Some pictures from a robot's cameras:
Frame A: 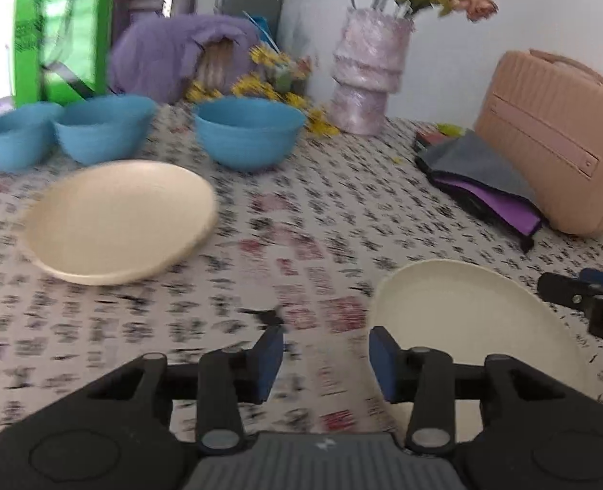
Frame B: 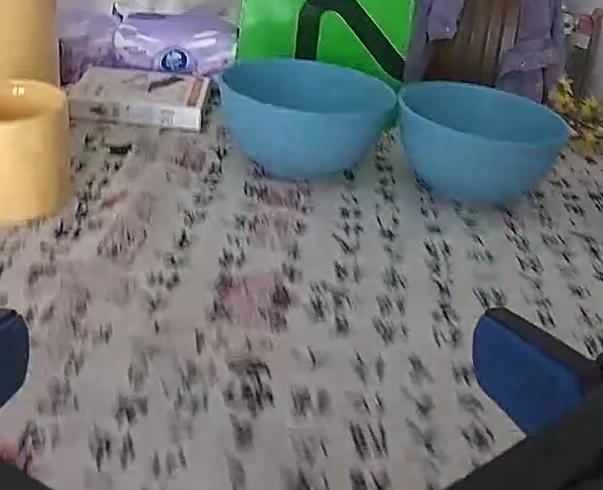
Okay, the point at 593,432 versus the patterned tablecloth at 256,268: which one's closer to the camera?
the point at 593,432
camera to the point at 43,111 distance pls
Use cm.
47.4 centimeters
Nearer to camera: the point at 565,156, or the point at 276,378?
the point at 276,378
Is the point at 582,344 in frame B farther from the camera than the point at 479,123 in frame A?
no
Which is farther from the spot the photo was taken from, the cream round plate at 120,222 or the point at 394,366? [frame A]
the cream round plate at 120,222
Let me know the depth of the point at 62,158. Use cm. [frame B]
45.6 centimeters
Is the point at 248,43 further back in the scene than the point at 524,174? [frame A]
yes
